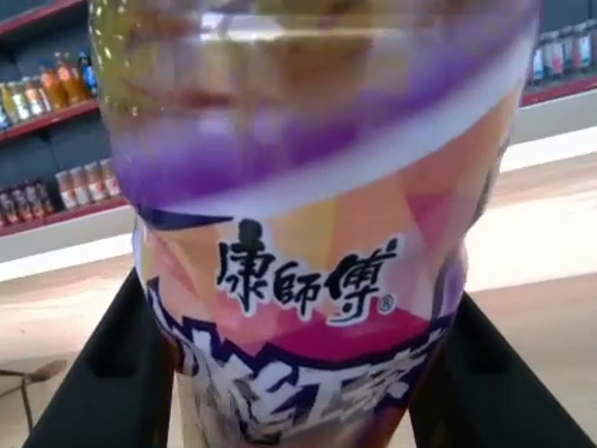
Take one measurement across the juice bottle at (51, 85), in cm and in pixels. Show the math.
True span: about 19.5 cm
Opposite edges: (41, 64), (63, 108)
Span in pixels = sqrt((63 - 41)^2 + (108 - 64)^2) = 49 px
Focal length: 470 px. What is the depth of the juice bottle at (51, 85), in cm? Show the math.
Distance = focal length * true span / span in pixels = 470 * 19.5 / 49 = 187.0 cm
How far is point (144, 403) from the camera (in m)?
0.07
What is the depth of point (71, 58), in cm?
199.9
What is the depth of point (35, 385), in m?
0.58
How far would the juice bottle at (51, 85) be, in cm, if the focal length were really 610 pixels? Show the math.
Distance = focal length * true span / span in pixels = 610 * 19.5 / 49 = 242.8 cm
